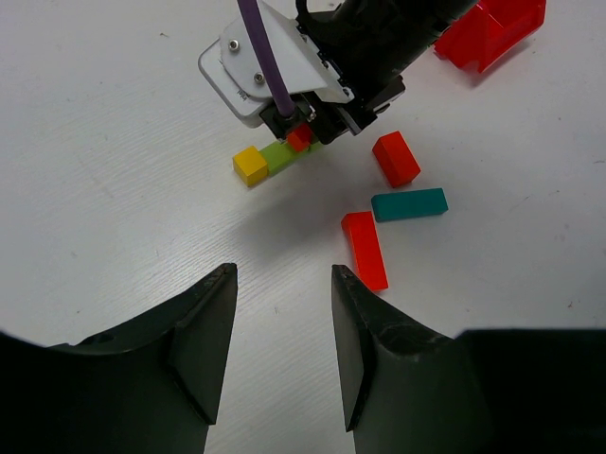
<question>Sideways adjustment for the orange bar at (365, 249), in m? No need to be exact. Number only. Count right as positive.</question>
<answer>0.07</answer>
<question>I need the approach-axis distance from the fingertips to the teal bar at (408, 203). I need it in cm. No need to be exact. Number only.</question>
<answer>18</answer>
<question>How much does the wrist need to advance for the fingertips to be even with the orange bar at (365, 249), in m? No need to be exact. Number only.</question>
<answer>0.12</answer>
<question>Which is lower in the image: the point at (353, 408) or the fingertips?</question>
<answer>the point at (353, 408)</answer>
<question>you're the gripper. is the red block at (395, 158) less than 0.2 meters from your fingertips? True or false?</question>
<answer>false</answer>
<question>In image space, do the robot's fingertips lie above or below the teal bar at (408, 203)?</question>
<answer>below</answer>
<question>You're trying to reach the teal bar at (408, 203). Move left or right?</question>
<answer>right</answer>
